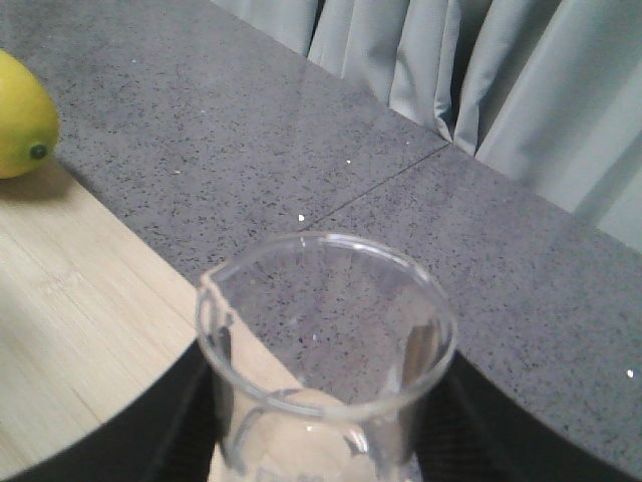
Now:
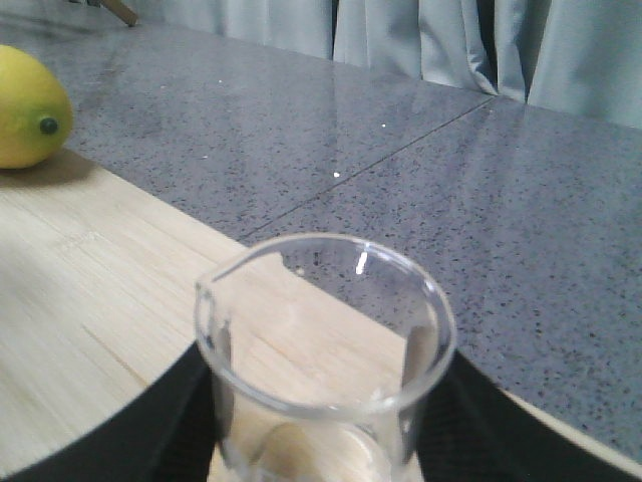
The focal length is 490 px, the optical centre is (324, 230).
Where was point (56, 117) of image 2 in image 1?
[46, 143]
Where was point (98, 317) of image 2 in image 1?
[87, 381]
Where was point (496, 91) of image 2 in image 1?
[451, 139]
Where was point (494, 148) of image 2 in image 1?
[439, 208]
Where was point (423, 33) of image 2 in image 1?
[399, 62]
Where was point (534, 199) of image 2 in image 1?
[463, 276]
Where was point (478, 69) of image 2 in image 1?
[441, 116]
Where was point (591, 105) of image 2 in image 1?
[527, 176]
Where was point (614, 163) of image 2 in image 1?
[532, 245]
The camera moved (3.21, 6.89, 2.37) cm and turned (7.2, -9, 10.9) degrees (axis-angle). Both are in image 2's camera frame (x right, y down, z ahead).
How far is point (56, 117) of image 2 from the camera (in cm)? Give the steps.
Same point in image 1: (46, 143)
Lens distortion: small
With the camera's turn undone = (46, 143) rotated by (-7.2, 9, -10.9) degrees = (137, 252)
Disparity in y = 252 - 117 = 135 px
Pixels from centre = 252 - 230 = 22 px
Depth = (focal length × move down - pixels from centre × move ahead) / disparity = (490 × 6.89 - 22 × 2.37) / 135 = (3376.1 - 52.14) / 135 = 3323.96 / 135 = 24.6 cm
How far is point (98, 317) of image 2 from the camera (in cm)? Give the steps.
Same point in image 1: (87, 381)
Lens distortion: small
With the camera's turn undone = (87, 381) rotated by (-7.2, 9, -10.9) degrees = (204, 476)
Disparity in y = 476 - 317 = 159 px
Pixels from centre = 476 - 230 = 246 px
Depth = (focal length × move down - pixels from centre × move ahead) / disparity = (490 × 6.89 - 246 × 2.37) / 159 = (3376.1 - 583.02) / 159 = 2793.08 / 159 = 17.6 cm
